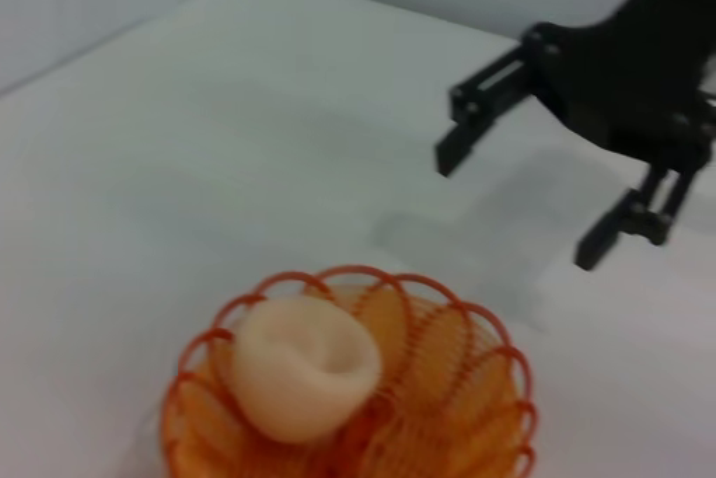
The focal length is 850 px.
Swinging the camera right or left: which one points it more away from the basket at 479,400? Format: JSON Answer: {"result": "left"}
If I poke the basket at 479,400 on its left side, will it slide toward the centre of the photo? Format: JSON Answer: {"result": "no"}
